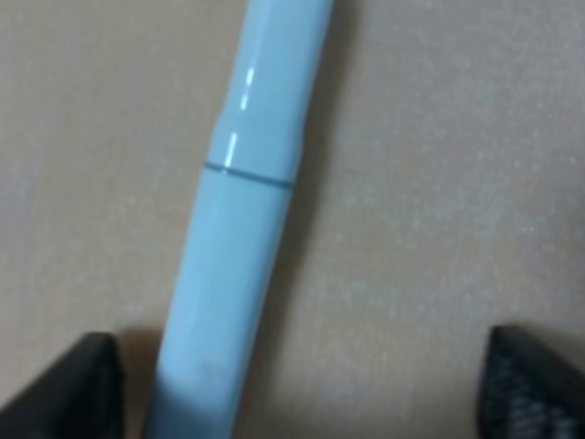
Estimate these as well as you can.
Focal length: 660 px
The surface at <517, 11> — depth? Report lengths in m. 0.113 meters
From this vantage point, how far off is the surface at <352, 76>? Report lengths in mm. 114 millimeters
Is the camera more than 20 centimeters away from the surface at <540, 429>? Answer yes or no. No
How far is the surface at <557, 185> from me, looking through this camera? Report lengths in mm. 117 millimeters
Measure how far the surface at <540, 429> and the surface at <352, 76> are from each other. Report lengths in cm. 6.3 centimeters
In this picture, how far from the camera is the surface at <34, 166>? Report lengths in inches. 4.6 inches
